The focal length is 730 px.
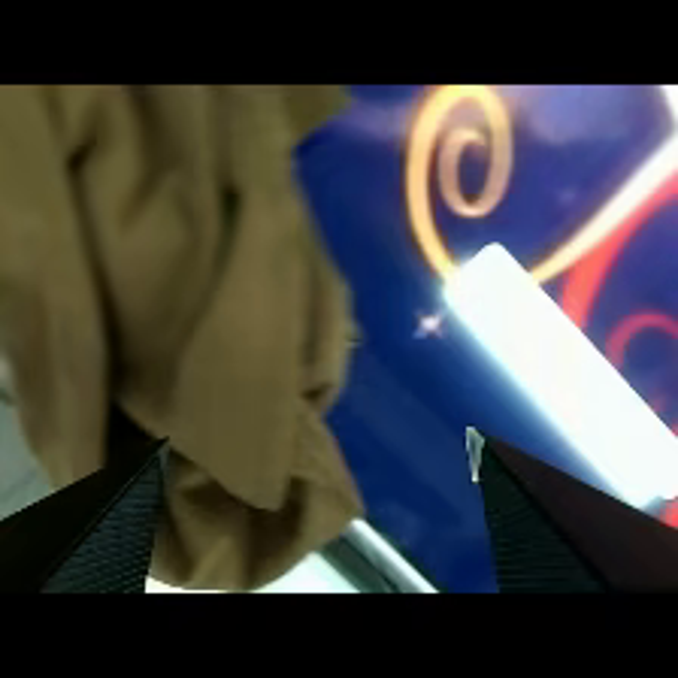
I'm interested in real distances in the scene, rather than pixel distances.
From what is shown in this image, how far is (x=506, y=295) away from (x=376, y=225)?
0.069 metres

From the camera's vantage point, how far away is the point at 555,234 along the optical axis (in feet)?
1.101

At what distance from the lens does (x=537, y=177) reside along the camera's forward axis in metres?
0.331

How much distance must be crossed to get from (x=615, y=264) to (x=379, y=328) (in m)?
0.115

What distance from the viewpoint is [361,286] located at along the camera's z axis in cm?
33.2

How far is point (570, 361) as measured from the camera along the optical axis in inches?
13.63

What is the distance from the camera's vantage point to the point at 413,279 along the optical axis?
0.333 metres

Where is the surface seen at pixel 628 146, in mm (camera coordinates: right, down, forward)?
(143, -94, 333)

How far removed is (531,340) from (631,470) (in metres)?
0.085

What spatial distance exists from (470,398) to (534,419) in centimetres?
3.3

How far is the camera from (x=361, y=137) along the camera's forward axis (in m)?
0.322

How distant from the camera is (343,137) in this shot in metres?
0.321

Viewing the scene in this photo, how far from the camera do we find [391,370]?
34.0cm

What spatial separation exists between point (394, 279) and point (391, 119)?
7.1 cm

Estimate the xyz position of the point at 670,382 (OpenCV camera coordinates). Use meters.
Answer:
(0.172, 0.016, 0.353)

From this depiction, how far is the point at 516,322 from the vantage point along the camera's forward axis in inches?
13.41

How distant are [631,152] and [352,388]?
6.61 inches

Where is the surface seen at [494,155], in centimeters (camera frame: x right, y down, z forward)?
(8.1, -8.8, 32.9)
